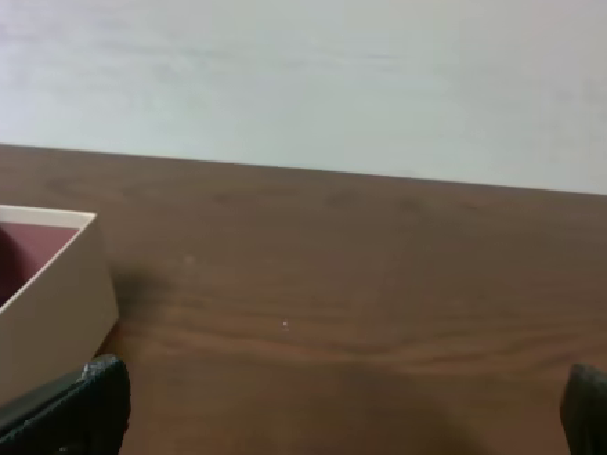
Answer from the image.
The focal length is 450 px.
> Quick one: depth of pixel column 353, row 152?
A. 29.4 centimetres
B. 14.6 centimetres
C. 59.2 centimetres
C.
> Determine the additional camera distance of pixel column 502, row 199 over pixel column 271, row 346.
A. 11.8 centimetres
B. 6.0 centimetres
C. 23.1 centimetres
C.
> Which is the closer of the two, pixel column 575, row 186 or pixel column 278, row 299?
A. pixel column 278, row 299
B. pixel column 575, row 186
A.
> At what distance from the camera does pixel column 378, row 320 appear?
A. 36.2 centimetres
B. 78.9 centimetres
A.
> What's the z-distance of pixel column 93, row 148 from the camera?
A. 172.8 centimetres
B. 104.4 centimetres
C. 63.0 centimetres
C.
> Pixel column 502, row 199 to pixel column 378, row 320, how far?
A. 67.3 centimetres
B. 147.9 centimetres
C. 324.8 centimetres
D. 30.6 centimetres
D.
